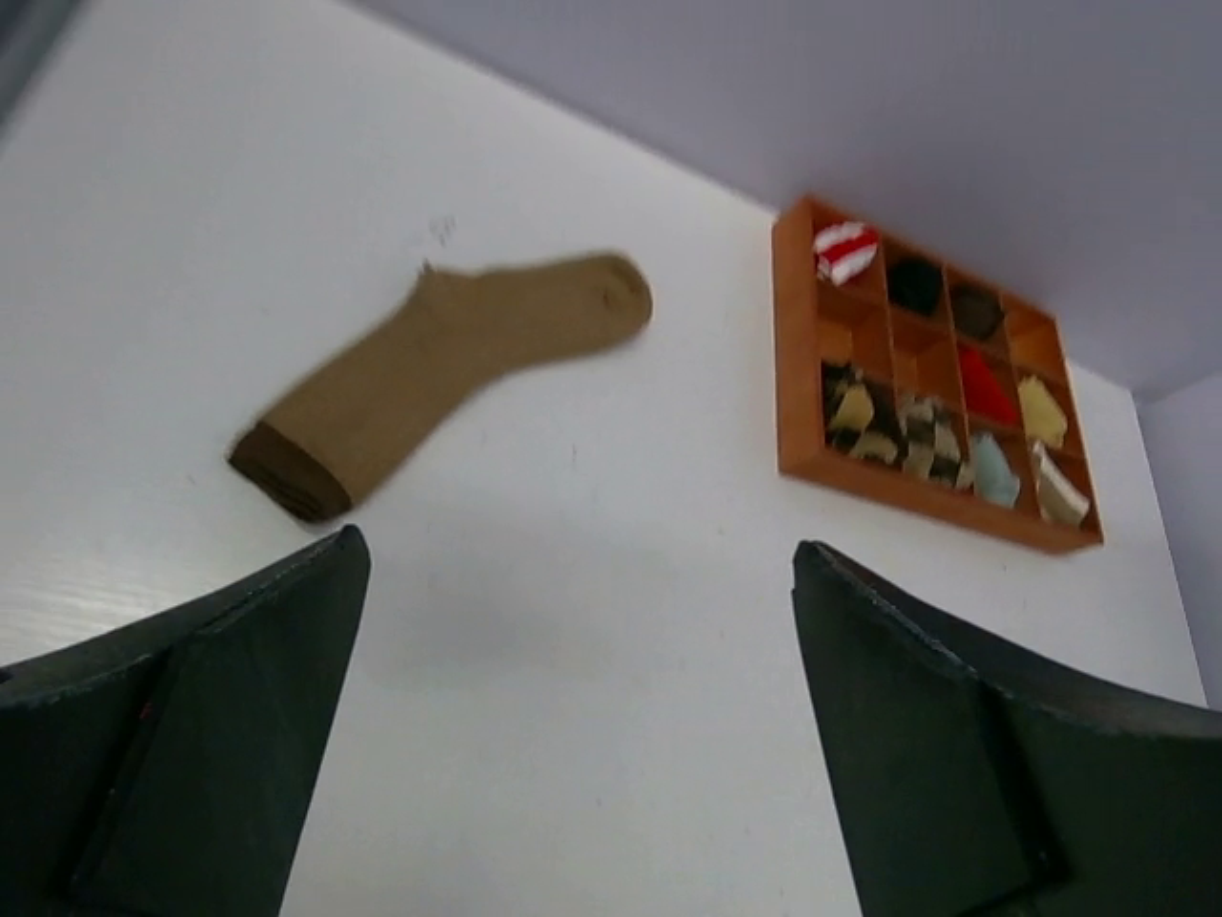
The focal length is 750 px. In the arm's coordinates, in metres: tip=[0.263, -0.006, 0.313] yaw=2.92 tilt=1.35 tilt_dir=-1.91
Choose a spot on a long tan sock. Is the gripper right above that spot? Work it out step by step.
Long tan sock: pixel (449, 373)
Spot straight below the gripper: (337, 712)
Error right in the image ≈ 0.035 m
Error up in the image ≈ 0.213 m
Image right, in the arm's axes = (cos(yaw), sin(yaw)) = (cos(2.92), sin(2.92)) = (-0.976, 0.220)
Image up, in the arm's axes = (-sin(yaw), cos(yaw)) = (-0.220, -0.976)
Move = error right * image right + error up * image up = 0.035 * (-0.976, 0.220) + 0.213 * (-0.220, -0.976) = (-0.081, -0.200) m
New position = tip + move = (0.263, -0.006) + (-0.081, -0.200) = (0.182, -0.206) m
Distance to move = sqrt((-0.081)^2 + (-0.200)^2) = 0.216 m
Lined up (within 0.02 m)? 0.216 >= 0.02, so no
